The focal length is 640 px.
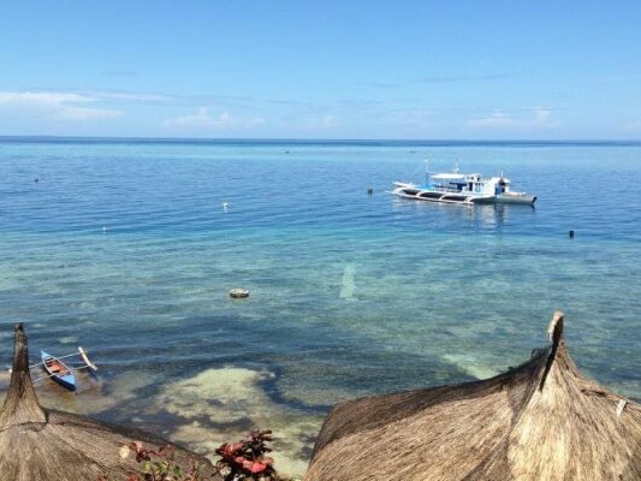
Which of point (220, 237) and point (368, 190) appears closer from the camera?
point (220, 237)

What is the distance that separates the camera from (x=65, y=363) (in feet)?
64.0

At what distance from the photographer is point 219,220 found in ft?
172

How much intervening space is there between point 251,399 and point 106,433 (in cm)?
1029

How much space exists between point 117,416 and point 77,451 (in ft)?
34.2

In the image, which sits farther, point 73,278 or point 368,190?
point 368,190

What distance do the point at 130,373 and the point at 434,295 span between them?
14868 mm

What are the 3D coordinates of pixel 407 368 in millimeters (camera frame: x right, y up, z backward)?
(2707, -4007, -20021)

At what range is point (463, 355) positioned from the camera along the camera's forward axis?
69.4 feet

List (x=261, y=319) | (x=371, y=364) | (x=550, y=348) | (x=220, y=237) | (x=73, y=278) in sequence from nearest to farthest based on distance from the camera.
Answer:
1. (x=550, y=348)
2. (x=371, y=364)
3. (x=261, y=319)
4. (x=73, y=278)
5. (x=220, y=237)

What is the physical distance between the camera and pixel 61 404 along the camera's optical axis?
1680 centimetres

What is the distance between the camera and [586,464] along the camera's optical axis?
5715mm

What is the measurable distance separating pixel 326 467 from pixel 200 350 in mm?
14203

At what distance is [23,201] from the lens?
62.5 metres

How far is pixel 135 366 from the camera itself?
19743 millimetres

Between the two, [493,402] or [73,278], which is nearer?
[493,402]

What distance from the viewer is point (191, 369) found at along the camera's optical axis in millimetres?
19510

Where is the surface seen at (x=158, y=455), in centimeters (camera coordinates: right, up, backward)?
(-145, -192, -568)

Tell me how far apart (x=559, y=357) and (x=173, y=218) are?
49341mm

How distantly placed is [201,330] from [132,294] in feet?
20.4

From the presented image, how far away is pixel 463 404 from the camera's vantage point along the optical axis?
680 centimetres

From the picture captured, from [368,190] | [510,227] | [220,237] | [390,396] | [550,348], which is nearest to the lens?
[550,348]

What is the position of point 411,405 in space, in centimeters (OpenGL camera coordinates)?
(108, -196, -760)
